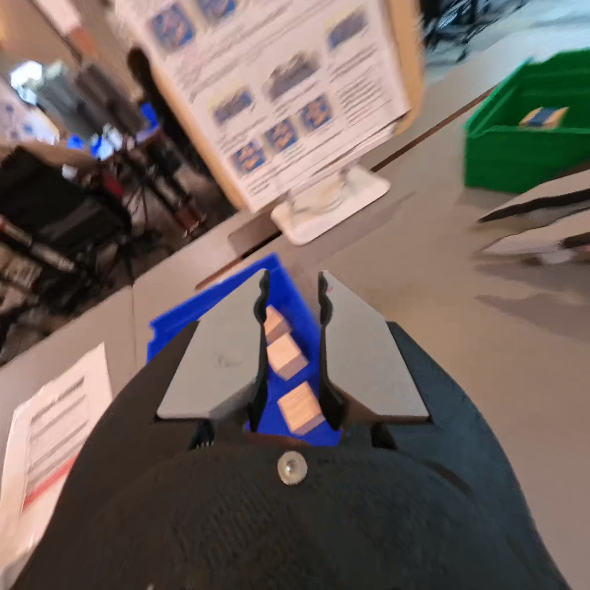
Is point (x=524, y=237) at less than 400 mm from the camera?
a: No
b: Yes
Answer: b
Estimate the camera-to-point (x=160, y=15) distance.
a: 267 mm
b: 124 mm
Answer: a
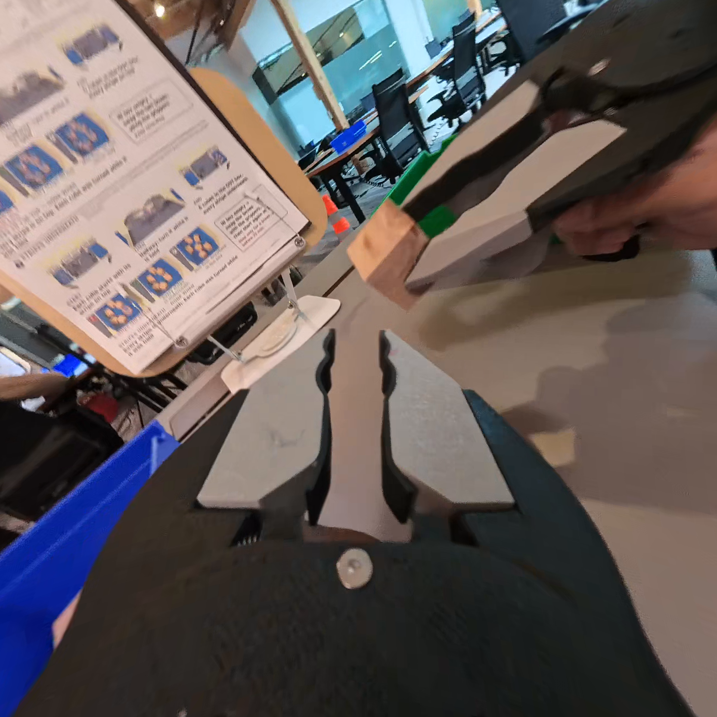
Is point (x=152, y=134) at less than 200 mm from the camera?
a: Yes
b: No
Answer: b
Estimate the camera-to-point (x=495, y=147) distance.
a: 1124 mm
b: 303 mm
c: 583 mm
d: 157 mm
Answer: d
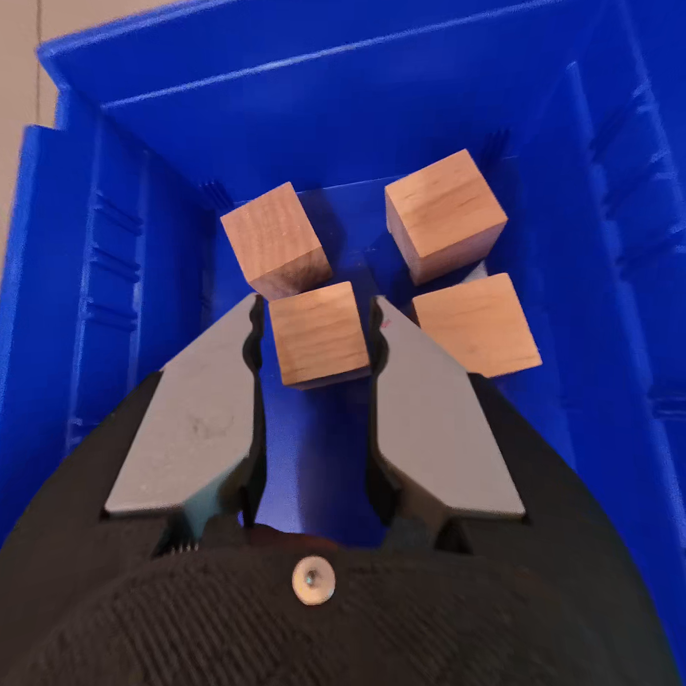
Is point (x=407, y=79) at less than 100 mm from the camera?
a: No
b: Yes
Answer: a
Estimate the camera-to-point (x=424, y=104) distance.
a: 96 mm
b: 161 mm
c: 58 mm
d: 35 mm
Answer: b
